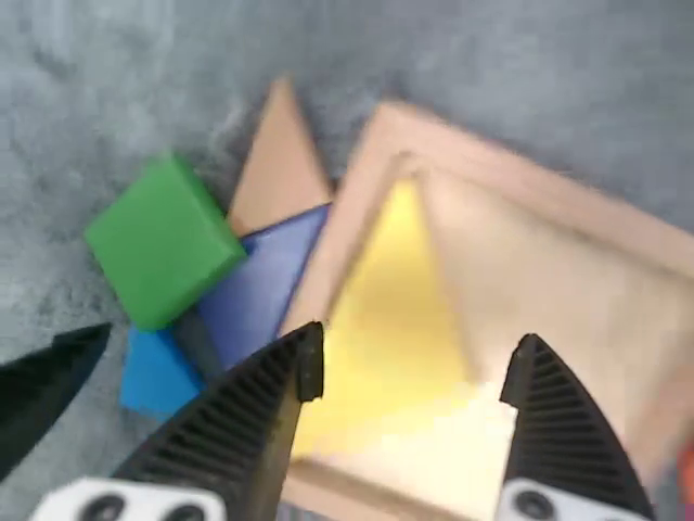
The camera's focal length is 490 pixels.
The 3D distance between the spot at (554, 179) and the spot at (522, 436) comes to 76 mm.
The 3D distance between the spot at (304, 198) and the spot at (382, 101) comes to 36 mm.
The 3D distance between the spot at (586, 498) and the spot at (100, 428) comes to 161 mm.
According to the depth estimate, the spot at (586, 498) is 75 mm from the camera.
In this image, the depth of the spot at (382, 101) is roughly 141 mm.
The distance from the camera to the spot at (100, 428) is 176 mm.
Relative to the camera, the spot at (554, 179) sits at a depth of 136 mm.
